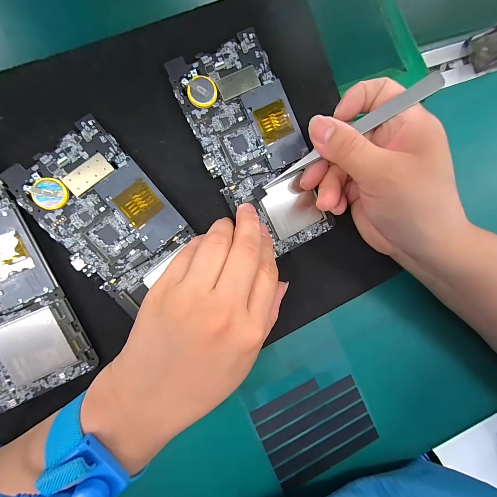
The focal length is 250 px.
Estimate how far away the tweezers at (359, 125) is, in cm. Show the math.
Edge pixels: (265, 189), (442, 77)
True size across the view: about 14.1 cm
Apparent size = sqrt((442 - 265)^2 + (189 - 77)^2) = 209 px
Distance from the camera = focal length * true size / apparent size = 250 * 14.1 / 209 = 16.9 cm
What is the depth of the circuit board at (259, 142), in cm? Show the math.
Edge pixels: (206, 53), (290, 251)
True size across the view: about 16.2 cm
Apparent size = sqrt((290 - 206)^2 + (251 - 53)^2) = 215 px
Distance from the camera = focal length * true size / apparent size = 250 * 16.2 / 215 = 18.8 cm
